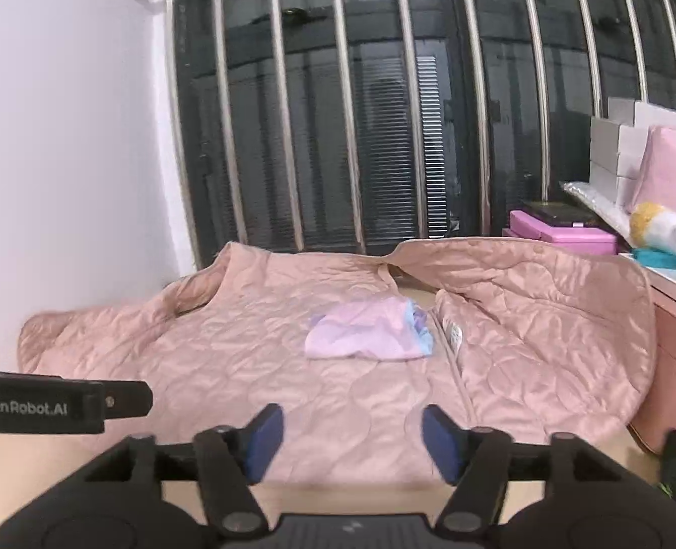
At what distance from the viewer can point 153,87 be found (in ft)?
2.79

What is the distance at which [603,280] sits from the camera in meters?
0.34

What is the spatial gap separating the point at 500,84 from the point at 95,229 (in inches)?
35.71

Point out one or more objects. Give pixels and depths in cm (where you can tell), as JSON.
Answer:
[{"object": "plush toy", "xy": [672, 233]}, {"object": "pink quilted jacket", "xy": [234, 342], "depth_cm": 54.1}, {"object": "small folded lilac garment", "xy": [367, 334], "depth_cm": 46.6}]

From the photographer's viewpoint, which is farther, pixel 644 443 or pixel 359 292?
pixel 359 292

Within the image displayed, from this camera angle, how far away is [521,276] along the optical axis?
0.50 m

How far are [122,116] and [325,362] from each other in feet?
2.57

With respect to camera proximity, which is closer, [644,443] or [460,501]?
[460,501]

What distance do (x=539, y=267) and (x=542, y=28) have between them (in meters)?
0.56

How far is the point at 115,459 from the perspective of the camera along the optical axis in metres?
0.07

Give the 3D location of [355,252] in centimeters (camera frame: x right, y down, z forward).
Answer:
(3.8, -5.0, 83.3)

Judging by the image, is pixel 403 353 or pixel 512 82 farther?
pixel 512 82

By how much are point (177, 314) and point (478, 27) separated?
0.83m

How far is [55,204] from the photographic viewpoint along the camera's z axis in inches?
22.65

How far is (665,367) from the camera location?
22.3cm

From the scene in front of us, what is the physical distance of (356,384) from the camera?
1.338 ft

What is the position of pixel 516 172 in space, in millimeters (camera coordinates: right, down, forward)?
(369, -225, 705)

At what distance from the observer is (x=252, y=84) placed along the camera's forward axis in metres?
0.76
